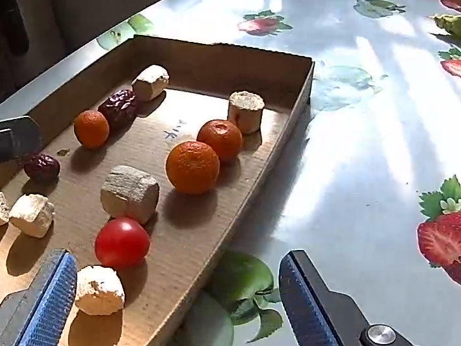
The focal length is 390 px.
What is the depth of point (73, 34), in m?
2.106
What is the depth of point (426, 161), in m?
0.257
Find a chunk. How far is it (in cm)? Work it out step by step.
Location: (130, 191)
Edges: (101, 186), (157, 200)
Size in the image = √((157 - 101)² + (200 - 186)²) = 58 px
Real size ≈ 3.7 cm
Distance from the camera = focal length × real size / size in the image = 390 × 3.7 / 58 = 24.9 cm
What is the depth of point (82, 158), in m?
0.316
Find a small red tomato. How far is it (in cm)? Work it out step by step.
Location: (123, 243)
Edges: (103, 227), (139, 262)
Size in the image = √((139 - 103)² + (262 - 227)²) = 50 px
Real size ≈ 2.9 cm
Distance from the camera = focal length × real size / size in the image = 390 × 2.9 / 50 = 22.6 cm
